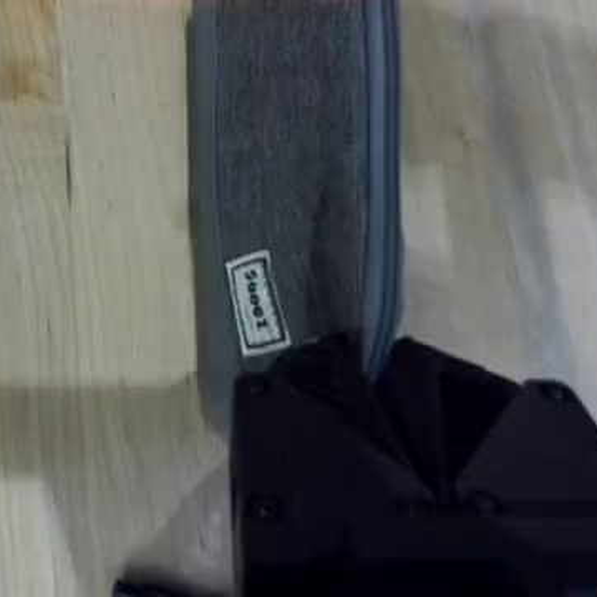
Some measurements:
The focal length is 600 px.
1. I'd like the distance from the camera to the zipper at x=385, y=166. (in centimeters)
Approx. 20.3 cm
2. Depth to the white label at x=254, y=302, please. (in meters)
Approx. 0.228 m
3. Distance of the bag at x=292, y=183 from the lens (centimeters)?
Approx. 22.3 cm
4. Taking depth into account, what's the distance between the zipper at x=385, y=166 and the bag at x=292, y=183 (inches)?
Approx. 1.4 in
